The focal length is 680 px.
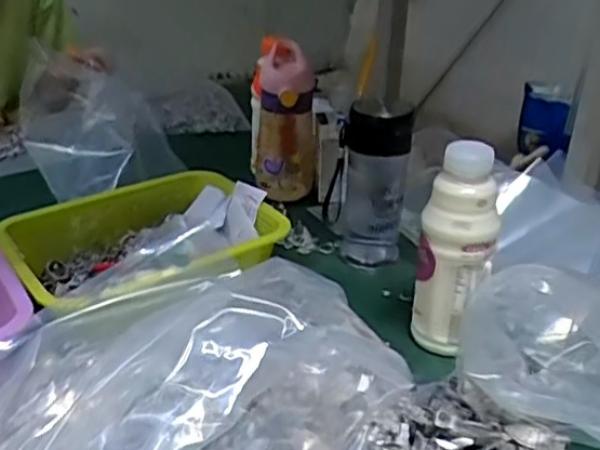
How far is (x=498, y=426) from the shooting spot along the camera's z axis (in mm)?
543

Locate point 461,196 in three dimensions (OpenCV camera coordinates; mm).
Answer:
(135, -24, 575)

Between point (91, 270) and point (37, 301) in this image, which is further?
point (91, 270)

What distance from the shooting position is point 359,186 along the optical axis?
768mm

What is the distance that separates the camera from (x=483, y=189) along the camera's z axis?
57.5 centimetres

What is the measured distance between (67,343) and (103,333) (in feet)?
0.085

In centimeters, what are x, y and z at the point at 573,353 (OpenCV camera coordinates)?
(24.0, 11.2, 60.3)

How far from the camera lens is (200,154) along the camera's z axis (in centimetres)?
111.2

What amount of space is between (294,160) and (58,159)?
306 mm

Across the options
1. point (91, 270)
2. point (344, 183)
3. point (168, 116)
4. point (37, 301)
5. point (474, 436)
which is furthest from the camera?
point (168, 116)

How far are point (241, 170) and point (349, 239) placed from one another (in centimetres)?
36.8

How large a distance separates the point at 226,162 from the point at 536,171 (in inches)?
20.88

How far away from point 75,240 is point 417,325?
0.413 m

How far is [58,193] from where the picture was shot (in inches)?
32.97

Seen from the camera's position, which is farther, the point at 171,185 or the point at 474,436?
the point at 171,185

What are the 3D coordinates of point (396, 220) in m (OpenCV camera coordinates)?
(0.108, -0.006, 0.766)

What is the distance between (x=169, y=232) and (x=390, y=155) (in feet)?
0.820

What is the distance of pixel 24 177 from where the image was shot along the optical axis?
877 mm

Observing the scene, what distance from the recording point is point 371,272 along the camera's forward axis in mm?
773

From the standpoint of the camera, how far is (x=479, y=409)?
554 mm

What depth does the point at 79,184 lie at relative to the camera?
0.865m

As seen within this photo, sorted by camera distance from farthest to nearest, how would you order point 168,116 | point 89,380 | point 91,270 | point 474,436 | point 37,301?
point 168,116
point 91,270
point 37,301
point 474,436
point 89,380

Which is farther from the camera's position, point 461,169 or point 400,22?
point 400,22
